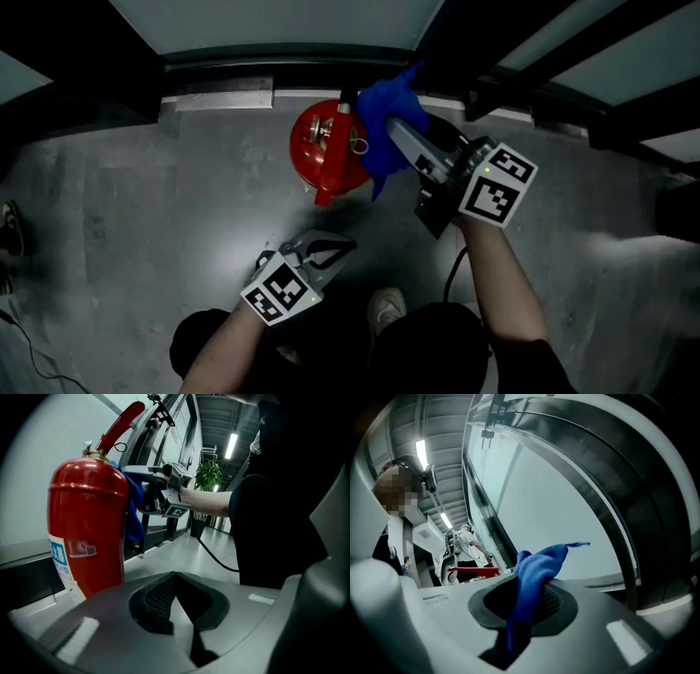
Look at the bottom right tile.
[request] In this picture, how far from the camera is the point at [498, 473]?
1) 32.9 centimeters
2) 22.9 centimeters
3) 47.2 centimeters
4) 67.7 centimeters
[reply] 3
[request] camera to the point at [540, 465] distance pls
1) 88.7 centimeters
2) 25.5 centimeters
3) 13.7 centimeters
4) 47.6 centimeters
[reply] 2
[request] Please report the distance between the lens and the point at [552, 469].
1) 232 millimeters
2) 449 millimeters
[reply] 1
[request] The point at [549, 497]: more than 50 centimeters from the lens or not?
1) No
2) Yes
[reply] 1
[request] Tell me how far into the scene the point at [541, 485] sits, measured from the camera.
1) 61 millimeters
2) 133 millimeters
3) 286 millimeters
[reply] 3
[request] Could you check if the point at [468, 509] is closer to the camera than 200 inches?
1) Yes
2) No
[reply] 1
